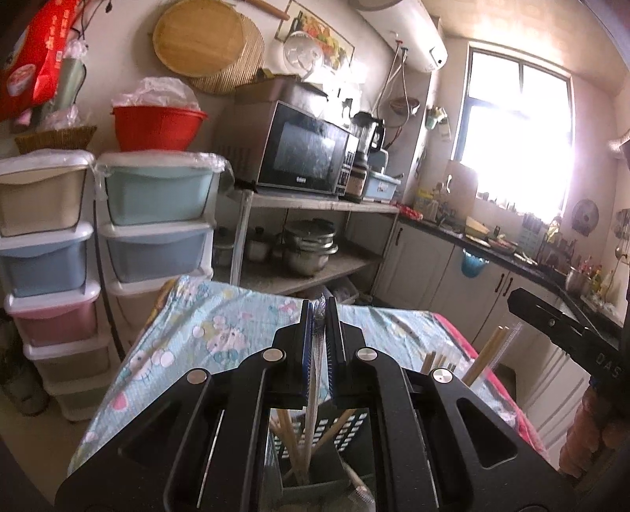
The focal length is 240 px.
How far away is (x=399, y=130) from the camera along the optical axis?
62.76 inches

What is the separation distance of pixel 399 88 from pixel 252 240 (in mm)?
1551

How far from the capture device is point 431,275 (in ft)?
4.684

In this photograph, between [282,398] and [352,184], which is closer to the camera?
[282,398]

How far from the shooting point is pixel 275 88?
60.7 centimetres

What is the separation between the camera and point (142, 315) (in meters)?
0.548

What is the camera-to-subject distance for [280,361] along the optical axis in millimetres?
74

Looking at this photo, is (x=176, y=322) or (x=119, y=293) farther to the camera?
(x=119, y=293)

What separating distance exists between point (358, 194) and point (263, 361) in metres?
1.071

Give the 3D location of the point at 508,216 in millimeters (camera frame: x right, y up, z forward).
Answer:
(1533, 275, 1452)

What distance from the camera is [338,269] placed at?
123.4 centimetres

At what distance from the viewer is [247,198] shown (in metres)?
0.621

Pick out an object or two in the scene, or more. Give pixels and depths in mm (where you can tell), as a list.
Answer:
- cluttered counter (512, 248): 1277 mm
- thin pale chopstick (313, 398)
- red bowl (158, 126): 420 mm
- dark perforated utensil holder (347, 433): 216 mm

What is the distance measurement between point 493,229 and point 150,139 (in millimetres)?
2092

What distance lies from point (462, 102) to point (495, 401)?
7.246 feet

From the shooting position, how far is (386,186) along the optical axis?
1.373 m

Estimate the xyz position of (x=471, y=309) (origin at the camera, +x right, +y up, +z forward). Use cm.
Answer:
(98.7, -36.7, 126.4)

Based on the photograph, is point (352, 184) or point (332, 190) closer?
point (332, 190)
